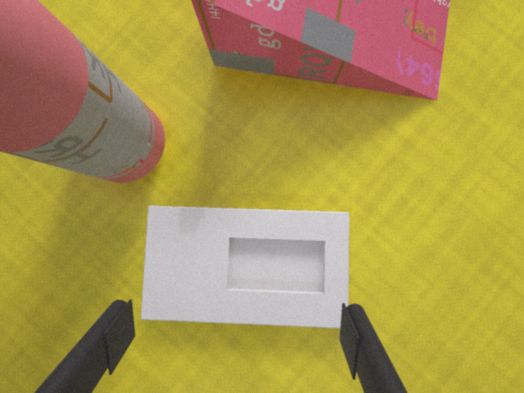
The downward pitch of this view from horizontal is 85°.
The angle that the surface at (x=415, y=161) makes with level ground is 0°.
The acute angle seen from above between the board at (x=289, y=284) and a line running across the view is 2°.
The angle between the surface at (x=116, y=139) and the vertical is 0°.
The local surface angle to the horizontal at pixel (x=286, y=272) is 0°.
